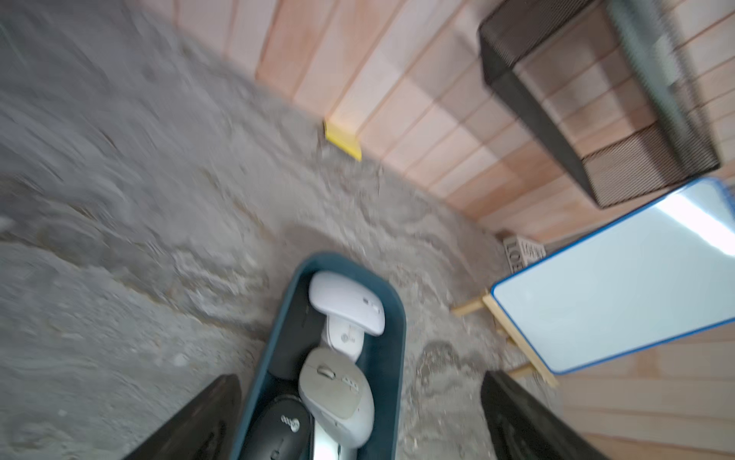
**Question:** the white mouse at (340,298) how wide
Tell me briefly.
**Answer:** Somewhere near 4.7 cm.

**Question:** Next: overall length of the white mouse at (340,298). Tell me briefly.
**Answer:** It's 10.4 cm long.

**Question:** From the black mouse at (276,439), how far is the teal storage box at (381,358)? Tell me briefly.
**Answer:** Somewhere around 14.6 cm.

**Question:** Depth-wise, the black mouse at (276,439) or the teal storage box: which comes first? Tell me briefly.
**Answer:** The black mouse is the nearer one.

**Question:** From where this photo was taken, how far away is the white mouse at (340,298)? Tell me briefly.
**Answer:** 31.2 cm from the camera.

